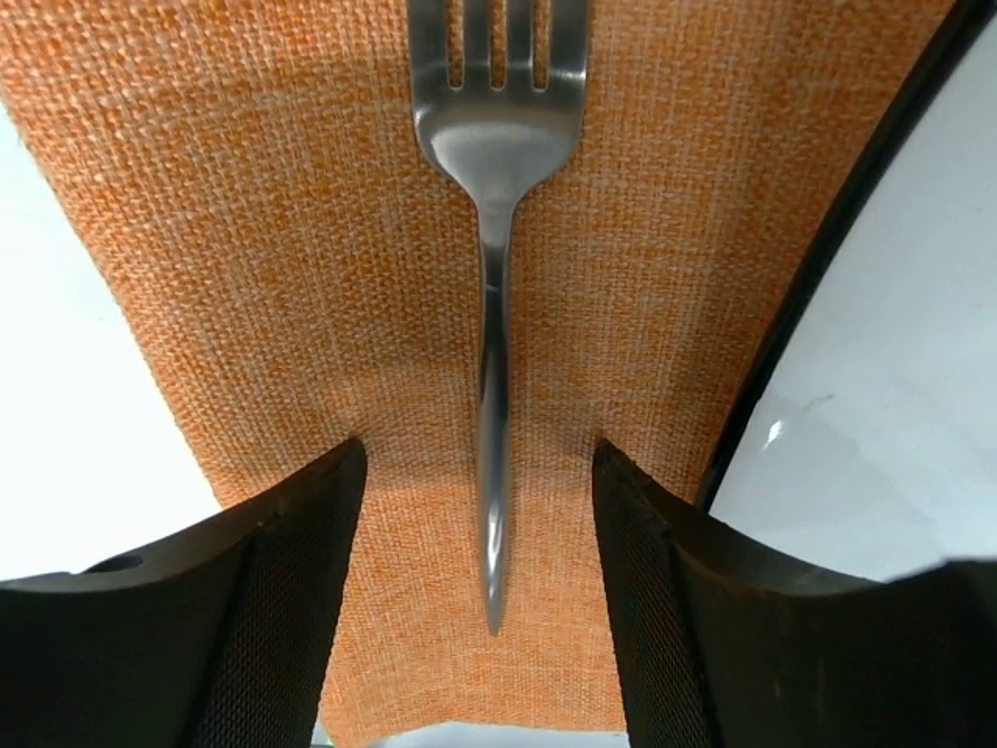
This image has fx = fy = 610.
Measured only along the gripper's pointing direction, how far away from the fingertips is the silver metal fork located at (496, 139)?
Answer: 0.9 centimeters
sideways offset the silver metal fork vs gripper
Answer: Right: 0.6 centimeters
Is the orange woven cloth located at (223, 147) right of the gripper or left of it?
A) right
B) left
Answer: B)
Estimate how far from the lens the orange woven cloth is.
A) 5.3 centimeters
B) 16.1 centimeters
C) 9.2 centimeters
D) 3.1 centimeters
Answer: C)
